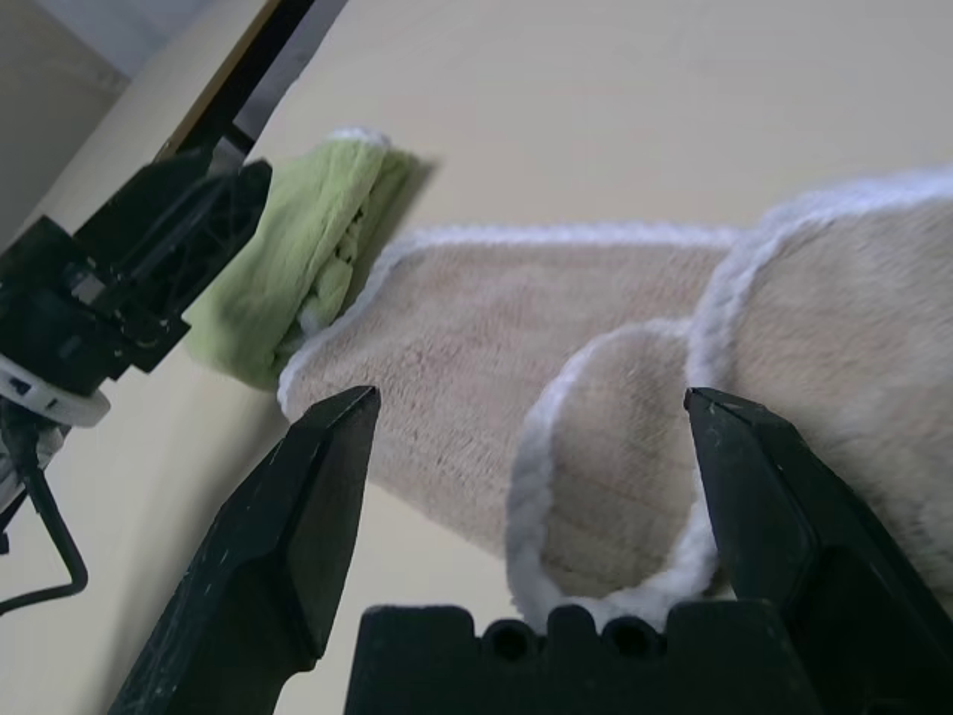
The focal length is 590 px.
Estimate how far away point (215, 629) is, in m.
0.07
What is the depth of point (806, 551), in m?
0.08
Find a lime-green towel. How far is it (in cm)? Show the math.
Location: (283, 289)
Opposite edges: (225, 373), (372, 133)
Size in pixels = sqrt((372 - 225)^2 + (373 - 133)^2) = 281 px
True size: about 14.8 cm
Distance from the camera = focal length * true size / size in pixels = 590 * 14.8 / 281 = 31.1 cm
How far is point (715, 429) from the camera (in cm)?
11.2
